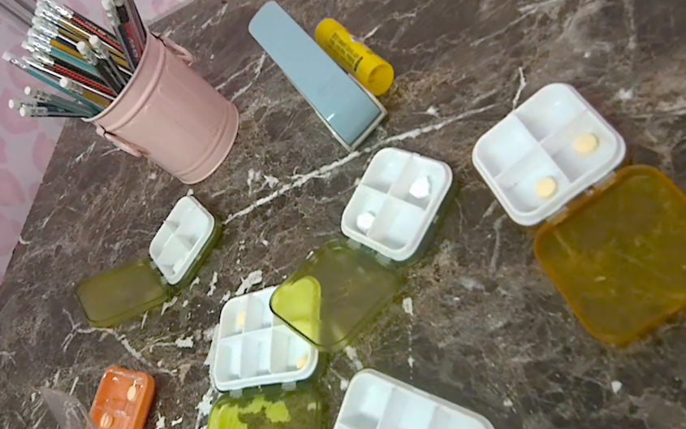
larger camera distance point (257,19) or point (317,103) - point (257,19)
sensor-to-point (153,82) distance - 18.2 in
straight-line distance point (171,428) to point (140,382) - 1.8 in
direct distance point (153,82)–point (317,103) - 6.3 in
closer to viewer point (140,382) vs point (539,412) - point (539,412)
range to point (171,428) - 16.5 in
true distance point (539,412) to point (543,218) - 3.8 in
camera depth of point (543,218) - 12.0 in
